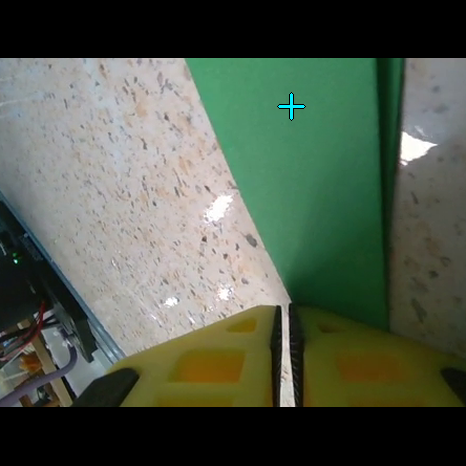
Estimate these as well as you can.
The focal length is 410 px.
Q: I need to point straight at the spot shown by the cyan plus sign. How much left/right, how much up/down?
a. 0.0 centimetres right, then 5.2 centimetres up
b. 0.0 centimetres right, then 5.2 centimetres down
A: a.
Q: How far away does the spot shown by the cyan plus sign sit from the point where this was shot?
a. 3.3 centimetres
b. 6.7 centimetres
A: b.
